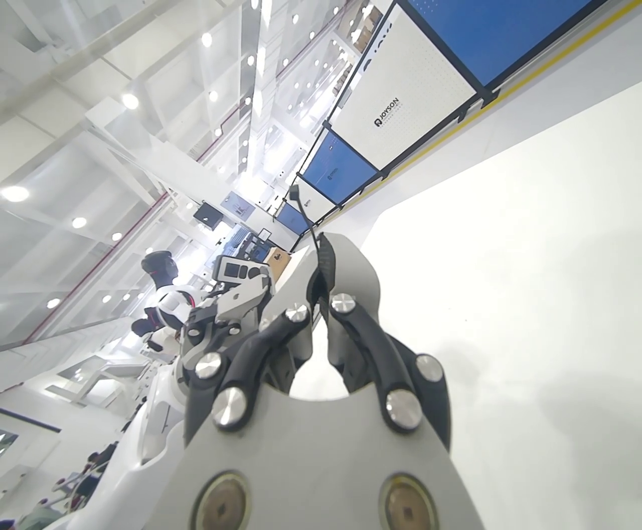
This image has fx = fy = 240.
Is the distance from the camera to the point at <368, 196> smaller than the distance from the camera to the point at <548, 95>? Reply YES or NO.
NO
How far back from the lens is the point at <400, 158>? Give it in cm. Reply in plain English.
Roughly 279 cm.
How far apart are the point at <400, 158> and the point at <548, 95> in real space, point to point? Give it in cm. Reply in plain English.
~150 cm
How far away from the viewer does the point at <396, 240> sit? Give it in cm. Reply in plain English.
51 cm or so.
